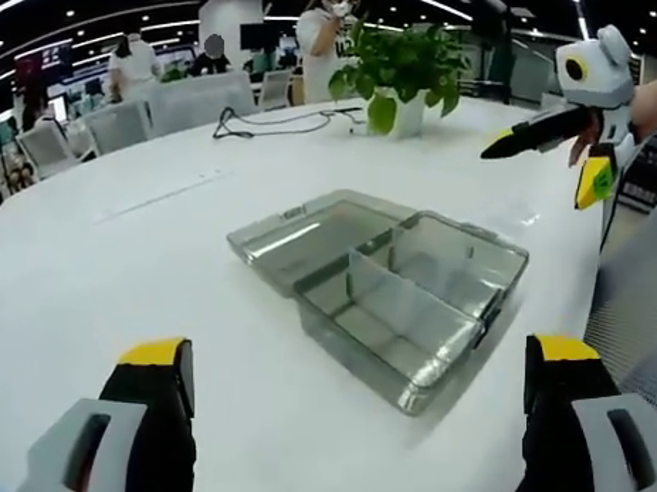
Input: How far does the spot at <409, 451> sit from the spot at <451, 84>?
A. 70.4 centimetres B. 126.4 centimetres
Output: A
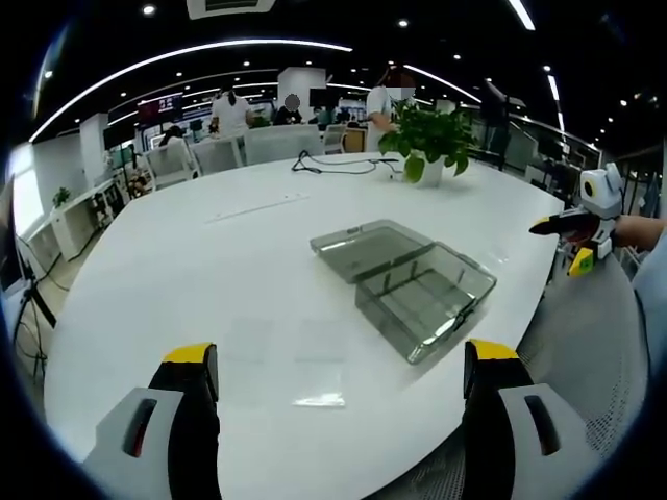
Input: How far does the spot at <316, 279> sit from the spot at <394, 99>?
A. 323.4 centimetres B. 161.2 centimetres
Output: B
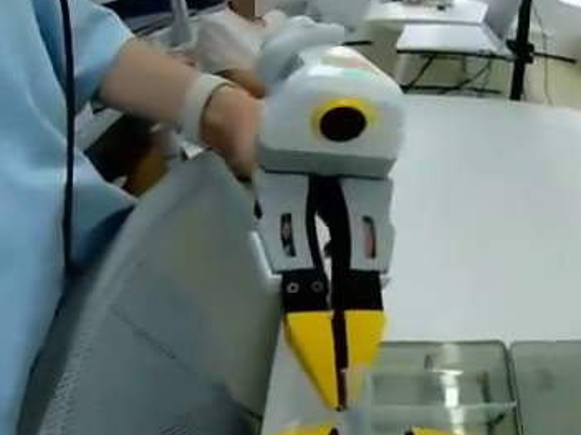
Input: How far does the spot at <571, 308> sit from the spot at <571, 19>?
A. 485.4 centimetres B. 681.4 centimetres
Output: A
